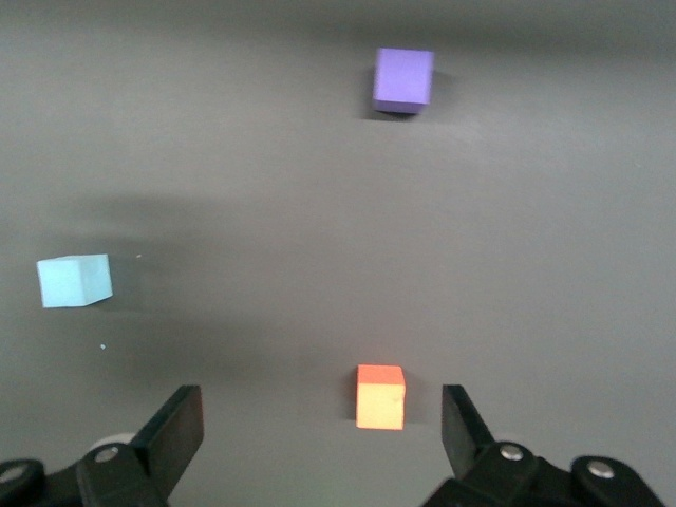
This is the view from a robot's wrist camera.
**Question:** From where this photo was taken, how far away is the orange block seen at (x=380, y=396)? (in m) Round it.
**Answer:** 0.53 meters.

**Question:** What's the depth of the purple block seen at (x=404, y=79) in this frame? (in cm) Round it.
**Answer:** Maybe 49 centimeters.

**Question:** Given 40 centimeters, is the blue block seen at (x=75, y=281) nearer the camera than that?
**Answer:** No.

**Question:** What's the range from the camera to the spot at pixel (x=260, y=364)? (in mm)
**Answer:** About 599 millimeters from the camera.

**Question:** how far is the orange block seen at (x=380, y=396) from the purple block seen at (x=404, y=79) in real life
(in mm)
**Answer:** Roughly 398 millimeters.

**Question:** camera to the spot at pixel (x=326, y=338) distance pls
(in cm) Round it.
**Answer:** Maybe 59 centimeters.

